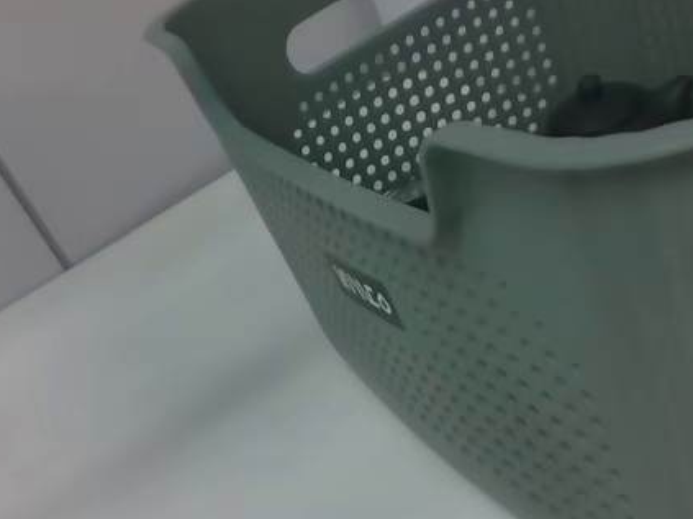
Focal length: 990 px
Input: I'm wondering how far the bin at (562, 329) is from pixel (598, 200). No need to be exact.
Output: Somewhere around 2 in.
Input: Which one's further back, the bin at (562, 329) or pixel (10, 467)?
Output: Probably pixel (10, 467).
Input: dist pixel (320, 354) to pixel (579, 156)? No need to be exact.
Output: It's about 14 in.
Input: Measure the straight-line distance from pixel (90, 84) to pixel (529, 190). No need to be exact.
Output: 24 in
Input: For pixel (579, 156) and pixel (95, 64), whose distance to the camera is larger?
Output: Pixel (95, 64) is farther.
Input: Length of the straight line joining pixel (95, 64) and pixel (10, 467)? No need to be exact.
Output: Around 13 in.
